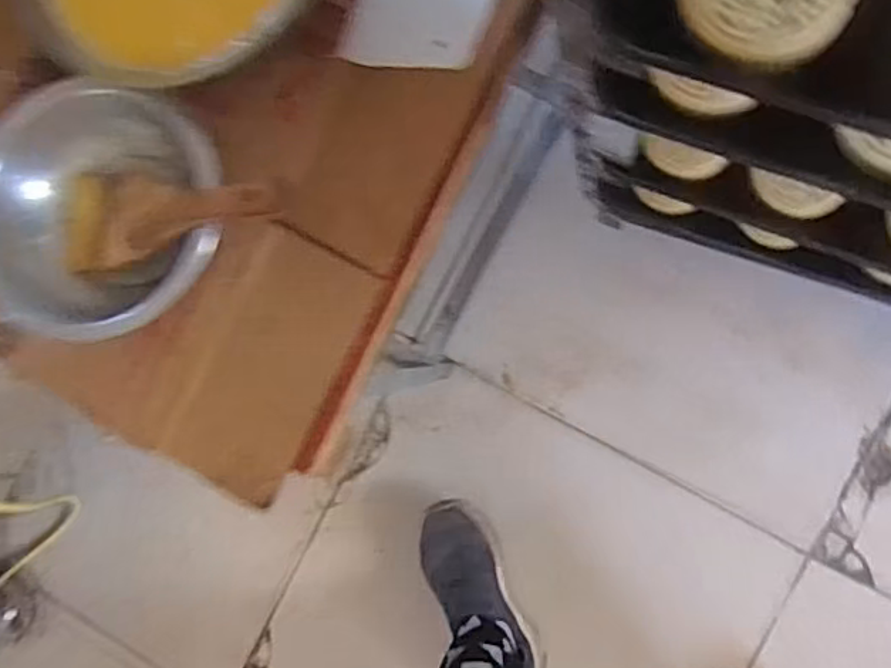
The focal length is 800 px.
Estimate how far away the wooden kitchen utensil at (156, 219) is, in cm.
55.1
